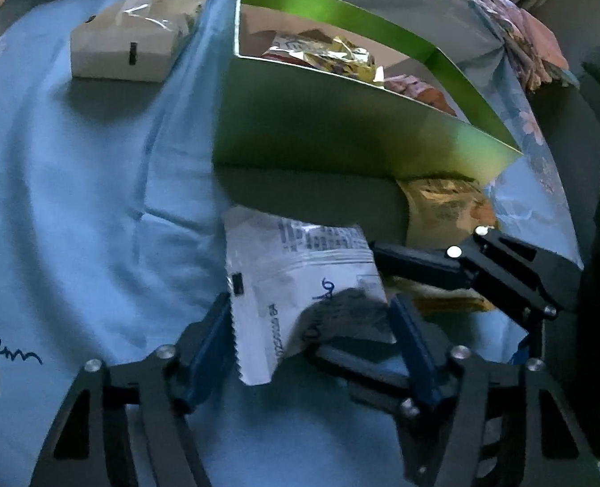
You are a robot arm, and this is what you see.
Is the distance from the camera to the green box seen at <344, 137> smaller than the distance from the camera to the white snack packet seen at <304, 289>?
No
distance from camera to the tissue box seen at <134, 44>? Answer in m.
Looks like 0.13 m.
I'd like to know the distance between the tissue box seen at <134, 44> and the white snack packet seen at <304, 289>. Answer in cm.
19 cm or so.
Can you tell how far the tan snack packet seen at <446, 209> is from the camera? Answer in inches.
It's roughly 7 in from the lens.
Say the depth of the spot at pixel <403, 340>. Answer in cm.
It's roughly 10 cm from the lens.
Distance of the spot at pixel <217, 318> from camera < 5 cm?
No
